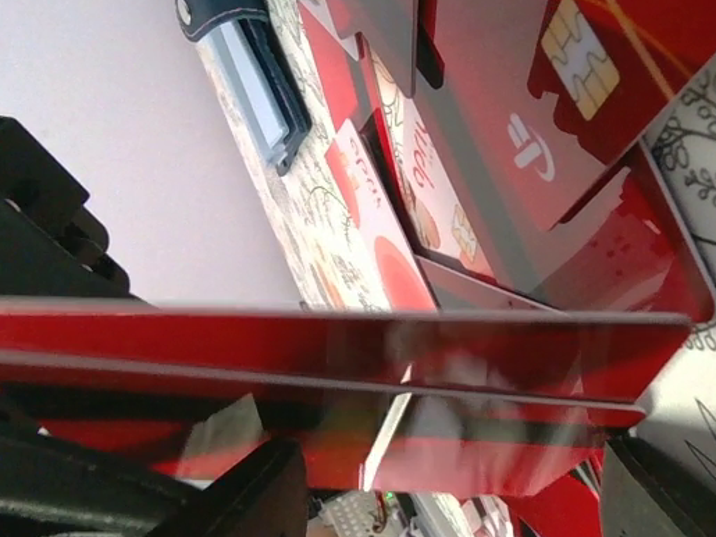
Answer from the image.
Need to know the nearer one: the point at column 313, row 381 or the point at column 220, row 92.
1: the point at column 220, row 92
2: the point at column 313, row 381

2: the point at column 313, row 381

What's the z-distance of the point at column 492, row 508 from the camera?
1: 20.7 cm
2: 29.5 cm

1: 20.7 cm

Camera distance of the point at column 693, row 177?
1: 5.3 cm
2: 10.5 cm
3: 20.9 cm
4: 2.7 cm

1: 5.3 cm

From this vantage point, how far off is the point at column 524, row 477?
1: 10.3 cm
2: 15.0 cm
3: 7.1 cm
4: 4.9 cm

1: 10.3 cm

